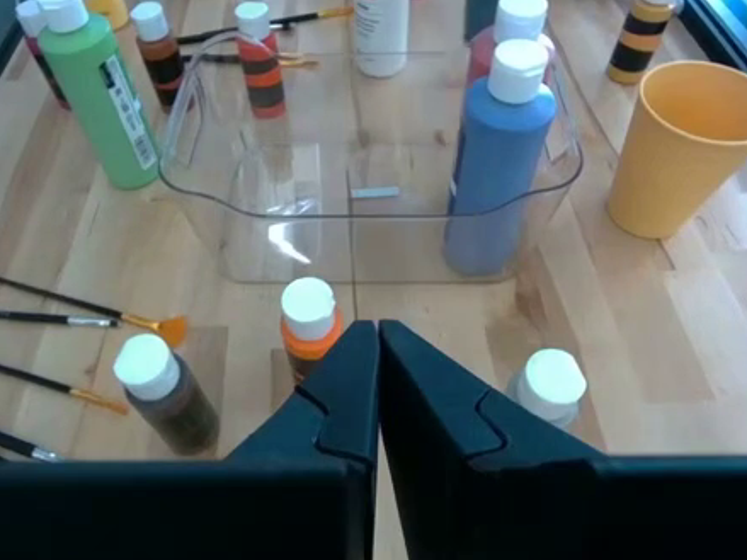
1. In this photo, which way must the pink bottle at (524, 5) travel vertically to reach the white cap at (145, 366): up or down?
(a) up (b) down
(b)
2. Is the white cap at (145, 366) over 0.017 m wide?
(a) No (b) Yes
(b)
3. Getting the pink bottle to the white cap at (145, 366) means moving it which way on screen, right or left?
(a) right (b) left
(b)
